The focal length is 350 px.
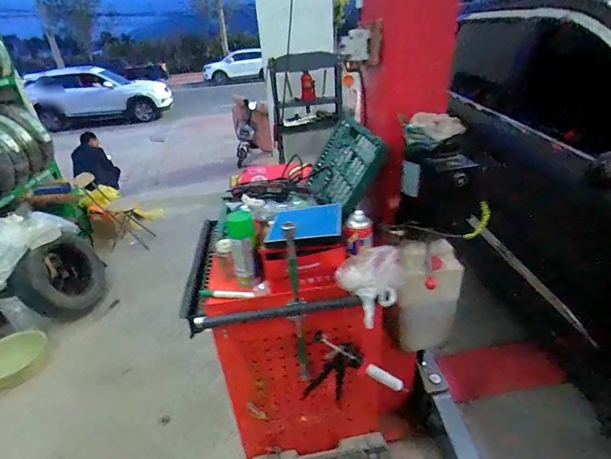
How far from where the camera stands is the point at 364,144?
3.414 feet

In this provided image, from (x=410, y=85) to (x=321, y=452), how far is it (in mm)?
1177

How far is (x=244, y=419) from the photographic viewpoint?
1.061 meters

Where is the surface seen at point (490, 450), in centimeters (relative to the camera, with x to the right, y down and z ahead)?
(76.6, 91.3, 143.2)

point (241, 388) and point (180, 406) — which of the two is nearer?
point (241, 388)

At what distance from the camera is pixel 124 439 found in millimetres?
1568

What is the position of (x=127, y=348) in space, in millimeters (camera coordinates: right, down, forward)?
(-1016, 682, 1975)

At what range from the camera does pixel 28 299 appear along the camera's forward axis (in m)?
2.144

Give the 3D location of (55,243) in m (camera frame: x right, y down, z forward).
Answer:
(-1.669, 0.092, 2.310)

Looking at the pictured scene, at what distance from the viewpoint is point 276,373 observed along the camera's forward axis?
976mm

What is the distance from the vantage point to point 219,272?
1033 mm

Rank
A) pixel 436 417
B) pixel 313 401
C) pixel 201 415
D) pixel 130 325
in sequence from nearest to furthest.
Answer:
pixel 313 401 → pixel 436 417 → pixel 201 415 → pixel 130 325

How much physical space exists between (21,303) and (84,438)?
101.1cm

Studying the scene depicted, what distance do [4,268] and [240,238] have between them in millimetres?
2055

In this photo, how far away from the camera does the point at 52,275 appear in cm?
235.0

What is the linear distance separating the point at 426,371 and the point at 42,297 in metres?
2.345

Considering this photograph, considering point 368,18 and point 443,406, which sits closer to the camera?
point 368,18

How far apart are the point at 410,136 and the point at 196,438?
158.7cm

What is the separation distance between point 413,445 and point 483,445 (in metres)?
0.281

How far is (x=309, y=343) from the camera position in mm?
926

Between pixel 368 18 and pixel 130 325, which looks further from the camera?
pixel 130 325

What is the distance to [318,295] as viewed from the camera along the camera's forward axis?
2.810 ft

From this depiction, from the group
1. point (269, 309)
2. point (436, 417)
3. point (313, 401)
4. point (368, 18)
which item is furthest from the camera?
point (436, 417)
